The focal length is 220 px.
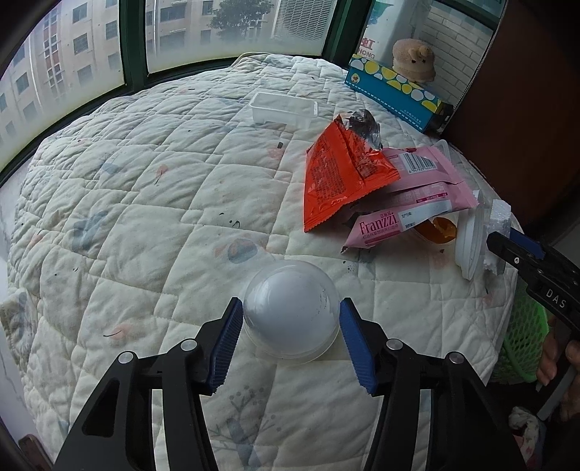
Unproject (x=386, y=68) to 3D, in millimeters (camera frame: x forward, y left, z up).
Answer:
(313, -197, 362)

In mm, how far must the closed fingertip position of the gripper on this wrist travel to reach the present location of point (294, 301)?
9

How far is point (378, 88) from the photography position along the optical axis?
0.358 m

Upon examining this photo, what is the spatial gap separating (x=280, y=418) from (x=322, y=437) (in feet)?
0.106

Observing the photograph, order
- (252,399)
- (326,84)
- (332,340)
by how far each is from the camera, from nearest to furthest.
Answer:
(252,399) < (332,340) < (326,84)

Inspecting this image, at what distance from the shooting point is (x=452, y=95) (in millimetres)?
682

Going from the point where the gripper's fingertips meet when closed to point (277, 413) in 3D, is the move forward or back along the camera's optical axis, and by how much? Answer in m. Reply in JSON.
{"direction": "back", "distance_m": 0.020}

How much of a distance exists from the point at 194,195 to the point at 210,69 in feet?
1.424

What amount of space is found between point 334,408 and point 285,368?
0.044m

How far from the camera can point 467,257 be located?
0.154 meters

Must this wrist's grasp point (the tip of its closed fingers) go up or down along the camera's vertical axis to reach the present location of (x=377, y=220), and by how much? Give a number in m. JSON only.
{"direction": "up", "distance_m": 0.054}

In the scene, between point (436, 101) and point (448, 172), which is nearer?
point (448, 172)

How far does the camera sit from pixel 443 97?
1.093 feet

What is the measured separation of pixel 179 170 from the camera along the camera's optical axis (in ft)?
0.646

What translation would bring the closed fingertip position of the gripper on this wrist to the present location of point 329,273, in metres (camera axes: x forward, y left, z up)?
(0.036, -0.030, 0.014)

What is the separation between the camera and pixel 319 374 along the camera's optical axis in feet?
0.420

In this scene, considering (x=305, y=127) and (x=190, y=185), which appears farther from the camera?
(x=305, y=127)

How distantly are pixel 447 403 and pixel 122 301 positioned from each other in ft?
0.628

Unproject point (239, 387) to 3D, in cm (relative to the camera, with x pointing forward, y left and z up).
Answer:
(11.6, 3.1, -8.8)

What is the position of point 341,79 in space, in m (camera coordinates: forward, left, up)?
(0.427, -0.129, 0.413)

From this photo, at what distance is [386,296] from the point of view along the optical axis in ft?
0.540

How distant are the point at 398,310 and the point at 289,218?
11.9 cm

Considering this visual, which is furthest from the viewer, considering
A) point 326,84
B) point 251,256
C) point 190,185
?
point 326,84

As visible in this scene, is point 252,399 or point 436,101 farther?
point 436,101

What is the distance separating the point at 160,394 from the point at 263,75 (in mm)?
538

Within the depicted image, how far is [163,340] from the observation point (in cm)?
12.1

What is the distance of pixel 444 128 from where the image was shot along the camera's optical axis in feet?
1.217
